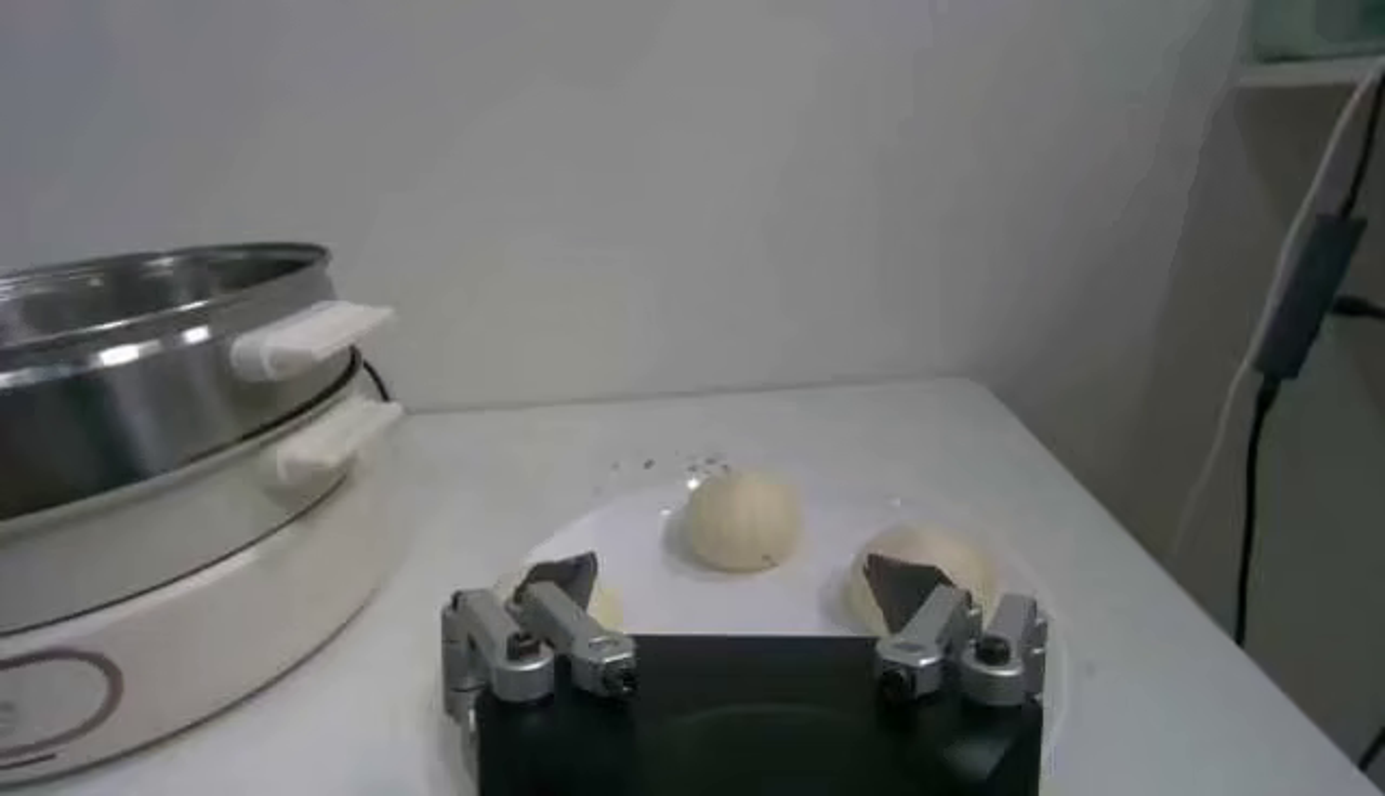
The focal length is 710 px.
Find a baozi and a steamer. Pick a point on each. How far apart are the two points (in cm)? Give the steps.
Baozi: at (743, 520), depth ~ 46.4 cm
Steamer: at (165, 347), depth ~ 31.8 cm
Gap in the image plane ~ 28.9 cm
Depth gap = 46.4 - 31.8 = 14.6 cm
Distance = sqrt(gap in the image plane**2 + depth gap**2) = sqrt(28.9**2 + 14.6**2) = 32.4 cm
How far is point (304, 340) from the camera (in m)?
0.354
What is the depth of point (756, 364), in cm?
74.3
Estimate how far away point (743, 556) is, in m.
0.468
